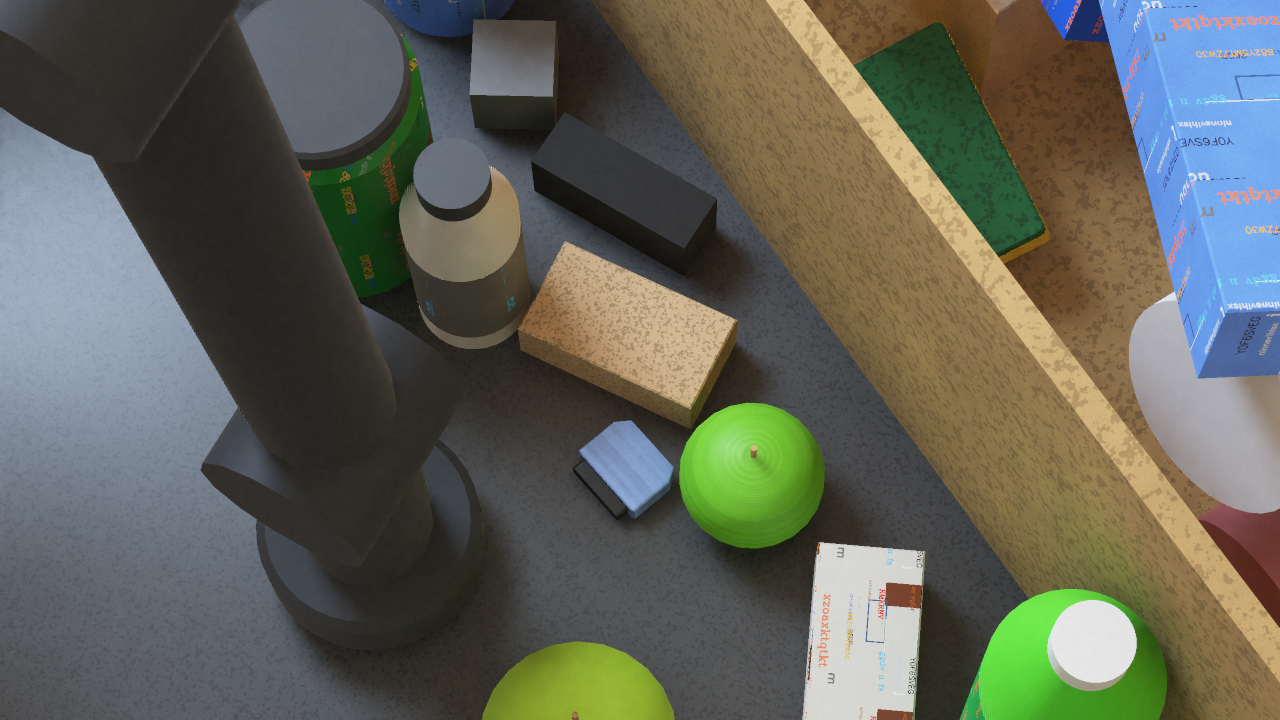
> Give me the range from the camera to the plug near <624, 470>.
It's roughly 129 cm from the lens.
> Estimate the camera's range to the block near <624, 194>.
About 131 cm from the camera.
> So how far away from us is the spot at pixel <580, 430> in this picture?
I'd say 131 cm.
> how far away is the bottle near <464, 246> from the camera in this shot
Roughly 122 cm.
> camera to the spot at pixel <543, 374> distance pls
Close to 132 cm.
